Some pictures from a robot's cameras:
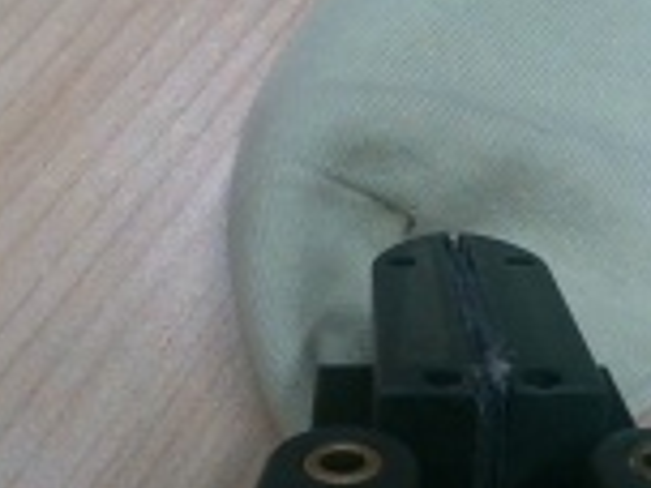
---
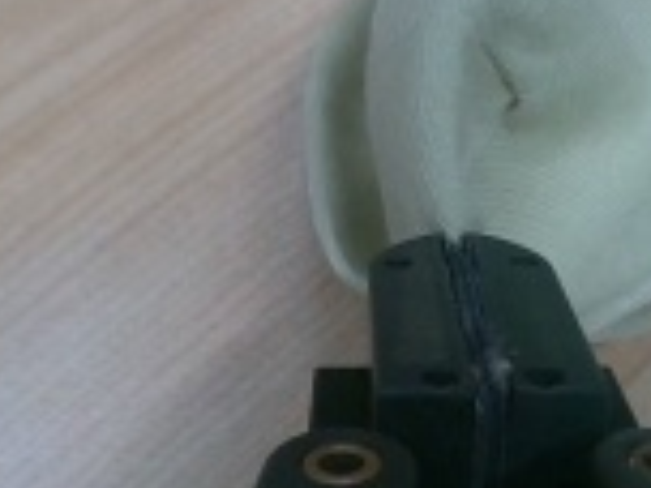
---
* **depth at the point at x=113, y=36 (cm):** 16
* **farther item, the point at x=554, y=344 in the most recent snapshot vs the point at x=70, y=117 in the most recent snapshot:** point at x=70, y=117 in the most recent snapshot
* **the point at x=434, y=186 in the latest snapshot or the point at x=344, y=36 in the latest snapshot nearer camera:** point at x=434, y=186 in the latest snapshot
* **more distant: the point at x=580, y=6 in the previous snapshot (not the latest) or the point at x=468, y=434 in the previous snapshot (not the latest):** point at x=580, y=6 in the previous snapshot (not the latest)
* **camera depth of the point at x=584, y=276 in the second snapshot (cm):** 13
